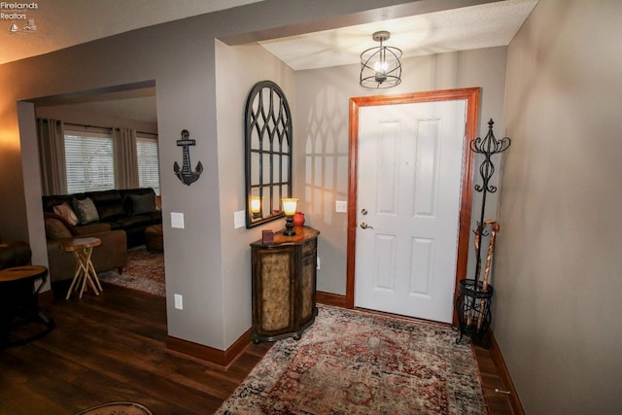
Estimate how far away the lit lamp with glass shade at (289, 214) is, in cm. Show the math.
Edges: (289, 197), (289, 236)
Real size ≈ 34.6 cm
Size in pixels = 236 - 197 = 39 px
Focal length ≈ 300 px
Depth = focal length * real size / size in pixels = 300 * 34.6 / 39 = 266.2 cm
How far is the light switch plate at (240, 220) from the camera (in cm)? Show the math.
Edges: (239, 210), (239, 228)
Real size ≈ 14.0 cm
Size in pixels = 228 - 210 = 18 px
Depth = focal length * real size / size in pixels = 300 * 14.0 / 18 = 233.3 cm
